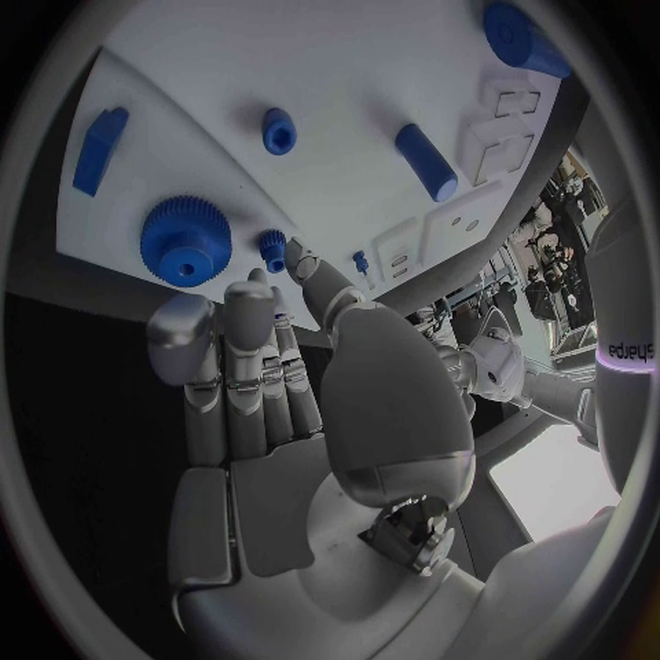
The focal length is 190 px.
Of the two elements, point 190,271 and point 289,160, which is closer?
point 289,160

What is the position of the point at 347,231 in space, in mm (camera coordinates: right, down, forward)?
(20, -72, 157)

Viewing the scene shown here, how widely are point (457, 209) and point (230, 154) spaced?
0.705ft

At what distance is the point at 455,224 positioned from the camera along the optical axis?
18.3 cm

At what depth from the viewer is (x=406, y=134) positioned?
0.231 ft

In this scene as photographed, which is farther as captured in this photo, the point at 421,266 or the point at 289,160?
the point at 421,266

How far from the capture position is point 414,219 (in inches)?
6.55

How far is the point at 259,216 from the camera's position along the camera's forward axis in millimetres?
112

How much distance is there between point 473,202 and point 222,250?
0.25m

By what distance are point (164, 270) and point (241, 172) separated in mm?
65

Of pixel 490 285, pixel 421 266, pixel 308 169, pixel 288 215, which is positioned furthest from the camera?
pixel 490 285

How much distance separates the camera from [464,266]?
1.250 feet

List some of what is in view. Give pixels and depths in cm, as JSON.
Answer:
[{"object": "blue gear", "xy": [179, 241], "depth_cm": 8.0}]

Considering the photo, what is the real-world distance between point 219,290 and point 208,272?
0.06 metres

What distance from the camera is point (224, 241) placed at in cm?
10.1

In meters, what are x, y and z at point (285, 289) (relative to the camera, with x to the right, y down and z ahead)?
(-0.044, -0.037, 0.201)

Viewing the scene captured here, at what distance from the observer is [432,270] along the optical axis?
0.34 meters

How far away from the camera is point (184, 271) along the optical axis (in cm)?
9.6
